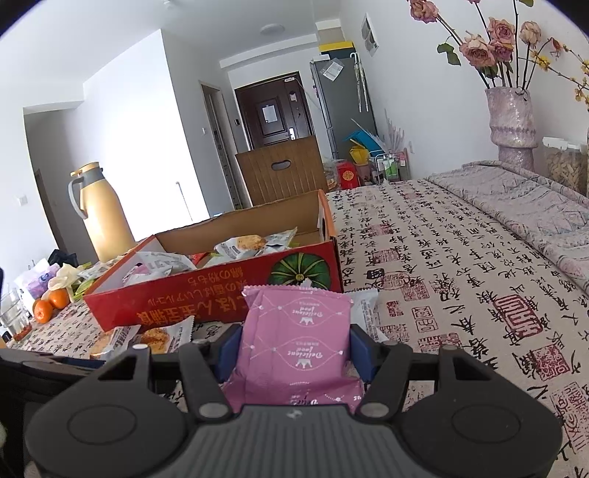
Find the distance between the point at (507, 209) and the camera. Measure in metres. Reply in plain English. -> It's about 0.333m away.
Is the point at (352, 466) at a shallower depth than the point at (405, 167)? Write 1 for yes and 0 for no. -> 1
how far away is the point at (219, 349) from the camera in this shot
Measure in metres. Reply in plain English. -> Somewhere near 0.096m.
